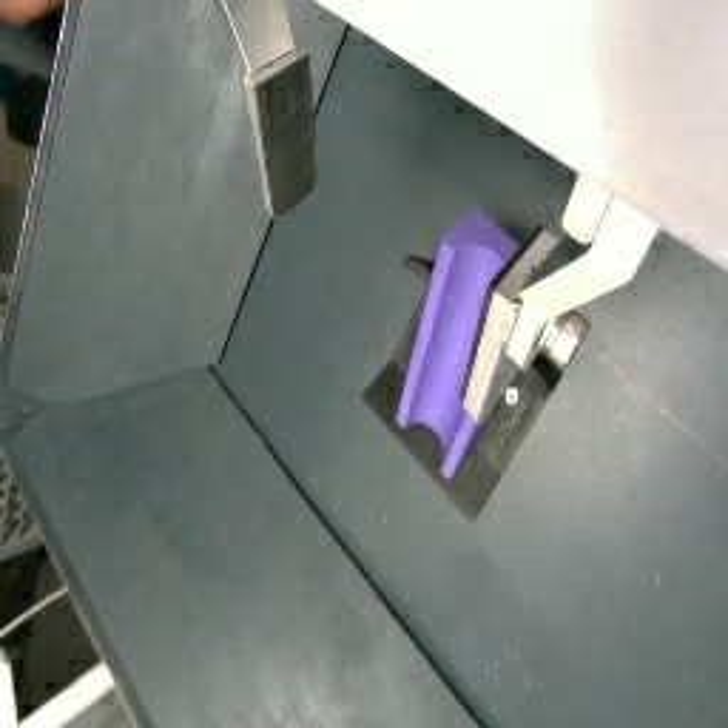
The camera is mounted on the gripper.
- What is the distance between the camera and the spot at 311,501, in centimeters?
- 46.8 centimeters
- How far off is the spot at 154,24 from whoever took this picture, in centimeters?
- 38.1 centimeters
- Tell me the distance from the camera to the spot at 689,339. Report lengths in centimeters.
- 29.9 centimeters
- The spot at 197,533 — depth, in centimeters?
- 44.8 centimeters
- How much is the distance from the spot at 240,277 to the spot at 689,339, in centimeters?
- 39.7 centimeters
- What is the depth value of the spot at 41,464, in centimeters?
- 47.4 centimeters
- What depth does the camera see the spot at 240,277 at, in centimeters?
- 47.5 centimeters
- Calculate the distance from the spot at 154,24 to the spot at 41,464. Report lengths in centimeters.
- 35.7 centimeters
